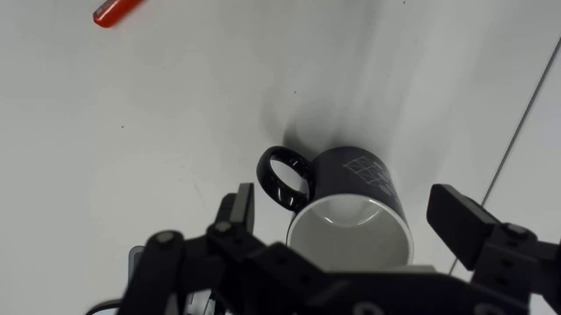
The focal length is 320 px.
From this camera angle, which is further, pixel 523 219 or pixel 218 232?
pixel 523 219

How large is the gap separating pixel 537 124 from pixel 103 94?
38.3cm

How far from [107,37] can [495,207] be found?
0.38 metres

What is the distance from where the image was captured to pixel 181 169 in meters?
0.33

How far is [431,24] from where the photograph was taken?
9.64 inches

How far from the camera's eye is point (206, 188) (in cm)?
33.0

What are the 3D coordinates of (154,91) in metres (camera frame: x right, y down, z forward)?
(-0.119, -0.063, 0.302)

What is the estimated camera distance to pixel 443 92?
26.0 centimetres

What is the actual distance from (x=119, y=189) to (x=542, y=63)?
15.74 inches

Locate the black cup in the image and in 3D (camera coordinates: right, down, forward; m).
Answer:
(350,175), at (0.048, 0.012, 0.222)

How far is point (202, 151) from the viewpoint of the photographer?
12.41 inches

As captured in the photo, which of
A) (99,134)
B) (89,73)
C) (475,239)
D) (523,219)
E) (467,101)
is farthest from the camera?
(99,134)

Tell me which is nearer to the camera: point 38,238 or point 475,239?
point 475,239

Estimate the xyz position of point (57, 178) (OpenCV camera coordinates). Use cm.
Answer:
(-24.9, 2.2, 35.8)

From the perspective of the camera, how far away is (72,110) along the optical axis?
325 millimetres

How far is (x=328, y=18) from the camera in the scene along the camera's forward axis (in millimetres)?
256

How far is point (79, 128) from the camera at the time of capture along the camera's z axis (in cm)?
33.1

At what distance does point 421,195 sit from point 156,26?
28.1cm
